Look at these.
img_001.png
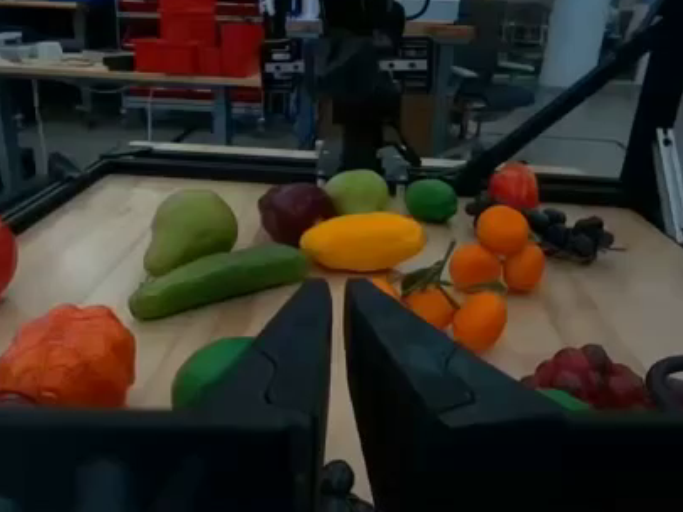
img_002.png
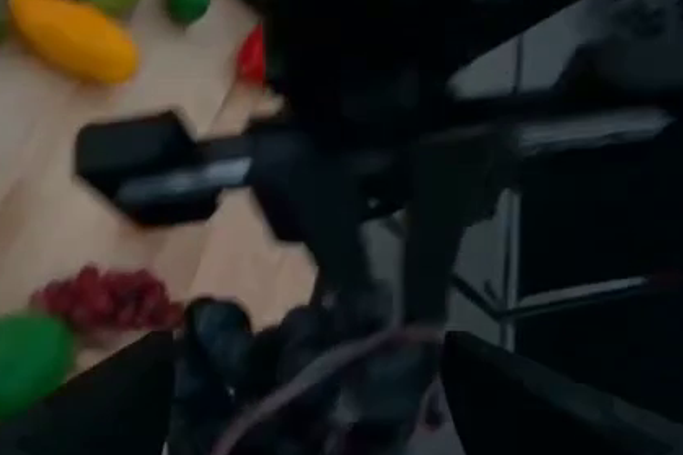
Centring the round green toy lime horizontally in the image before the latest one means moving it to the right.
